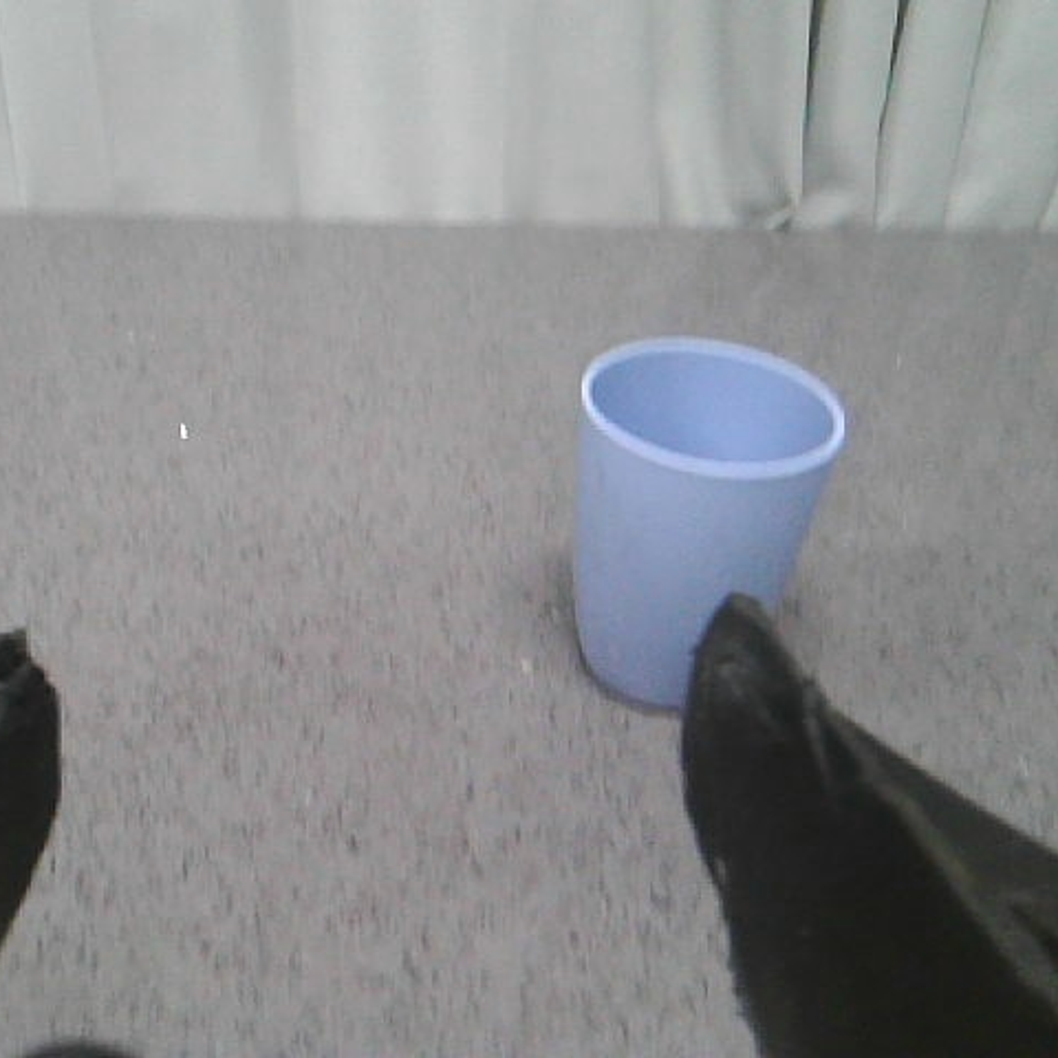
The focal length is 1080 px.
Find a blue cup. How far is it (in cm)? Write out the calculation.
Position in the image: (706, 514)
Edges: (577, 520), (808, 530)
Span in the image = sqrt((808 - 577)^2 + (530 - 520)^2) = 231 px
Real span ≈ 6.9 cm
Depth = focal length * real span / span in the image = 1080 * 6.9 / 231 = 32.3 cm
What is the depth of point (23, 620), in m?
0.403
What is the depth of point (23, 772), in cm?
9.6
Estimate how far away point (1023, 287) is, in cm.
68.5
